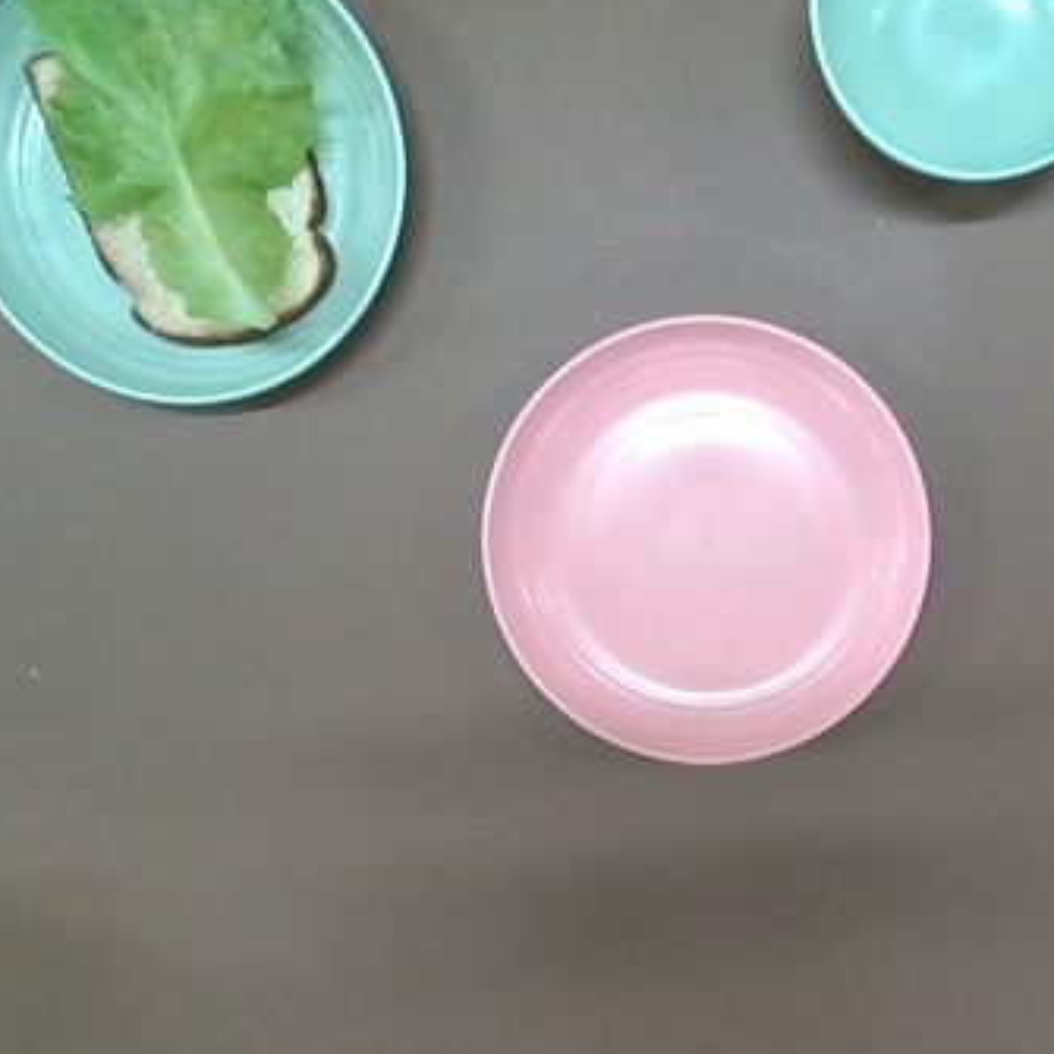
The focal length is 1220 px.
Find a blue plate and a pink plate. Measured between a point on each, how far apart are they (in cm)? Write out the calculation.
Blue plate: pixel (20, 231), depth ~ 53.4 cm
Pink plate: pixel (706, 498), depth ~ 55.4 cm
Difference in the image plane ~ 32.4 cm
Depth difference = 55.4 - 53.4 = 2.0 cm
Straight-line distance = sqrt(difference in the image plane**2 + depth difference**2) = sqrt(32.4**2 + 2.0**2) = 32.5 cm
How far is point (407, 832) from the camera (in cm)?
58.5
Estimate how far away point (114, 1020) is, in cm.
60.4
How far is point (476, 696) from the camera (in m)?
0.575
